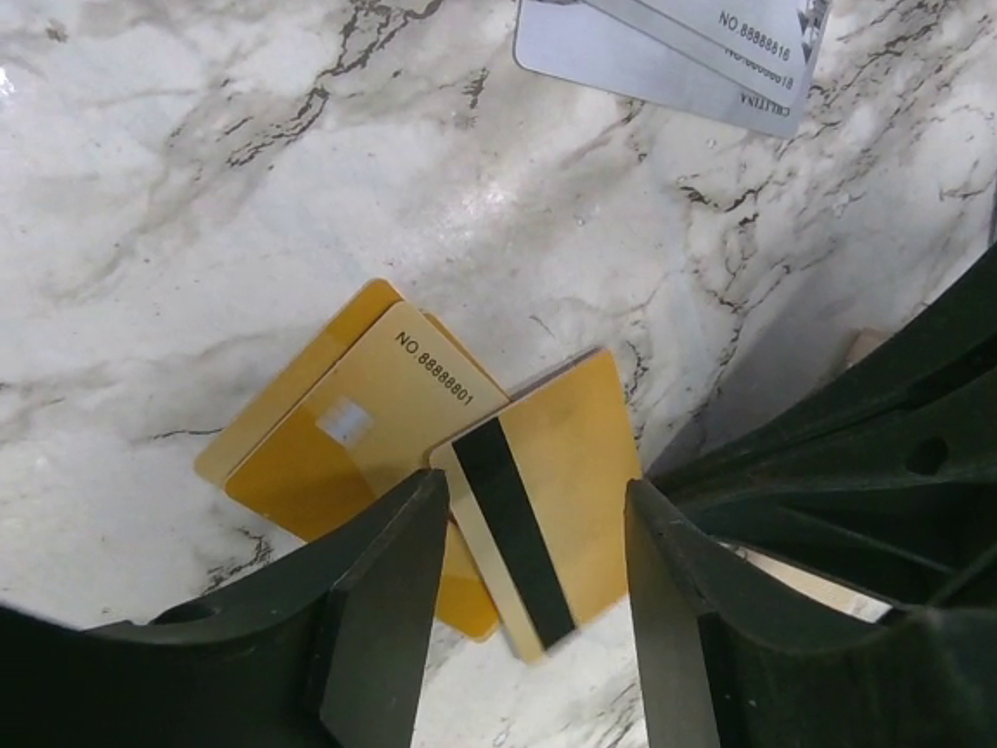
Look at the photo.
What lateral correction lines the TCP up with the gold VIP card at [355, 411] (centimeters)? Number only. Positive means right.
-3.7
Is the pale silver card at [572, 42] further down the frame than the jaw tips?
no
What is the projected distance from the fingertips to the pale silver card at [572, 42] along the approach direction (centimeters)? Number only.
6.6
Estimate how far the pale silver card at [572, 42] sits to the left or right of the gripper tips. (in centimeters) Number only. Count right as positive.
+0.9
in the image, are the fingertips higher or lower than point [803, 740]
higher
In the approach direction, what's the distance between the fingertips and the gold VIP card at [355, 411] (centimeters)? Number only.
1.1
